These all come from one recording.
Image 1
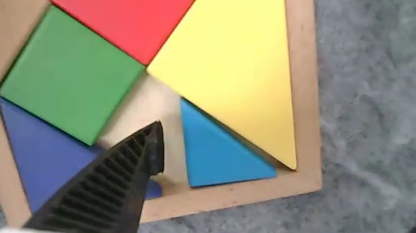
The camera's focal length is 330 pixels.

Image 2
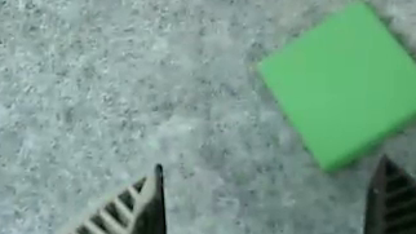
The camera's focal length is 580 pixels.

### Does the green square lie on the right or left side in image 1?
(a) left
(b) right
a

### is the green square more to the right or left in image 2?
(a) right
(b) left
a

